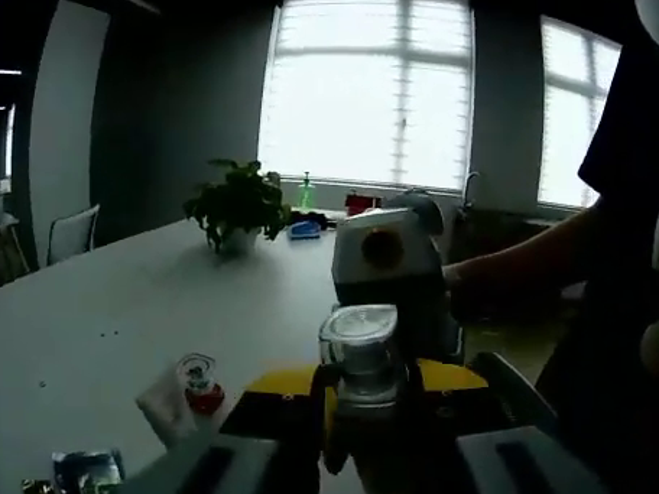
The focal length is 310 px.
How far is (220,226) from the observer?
3.319 feet

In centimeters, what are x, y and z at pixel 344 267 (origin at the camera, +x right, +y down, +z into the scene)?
(1.1, 1.5, 21.5)

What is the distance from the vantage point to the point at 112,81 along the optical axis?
2.497m

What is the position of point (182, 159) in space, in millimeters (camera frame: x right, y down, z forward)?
(-1438, -814, 2629)

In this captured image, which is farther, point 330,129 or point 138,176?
point 138,176

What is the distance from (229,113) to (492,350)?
280.7 cm

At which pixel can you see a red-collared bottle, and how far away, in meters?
(195,384), 0.258 meters

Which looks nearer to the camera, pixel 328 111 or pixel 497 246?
pixel 497 246

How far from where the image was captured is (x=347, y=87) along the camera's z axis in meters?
2.286

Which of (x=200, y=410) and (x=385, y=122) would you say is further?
(x=385, y=122)

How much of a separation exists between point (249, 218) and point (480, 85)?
2.151 metres

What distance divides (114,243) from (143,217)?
6.880 ft

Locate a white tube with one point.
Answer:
(159, 402)

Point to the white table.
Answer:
(61, 341)

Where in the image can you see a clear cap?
(362, 348)

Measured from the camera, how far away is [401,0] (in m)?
1.948

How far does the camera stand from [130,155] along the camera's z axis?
2687 millimetres

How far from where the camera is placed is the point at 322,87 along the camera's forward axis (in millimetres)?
2328

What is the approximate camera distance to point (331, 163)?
2491 millimetres

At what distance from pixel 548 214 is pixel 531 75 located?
122.9 cm

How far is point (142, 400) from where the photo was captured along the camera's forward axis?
18.5cm

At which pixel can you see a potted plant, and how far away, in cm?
(234, 208), 99.3 cm
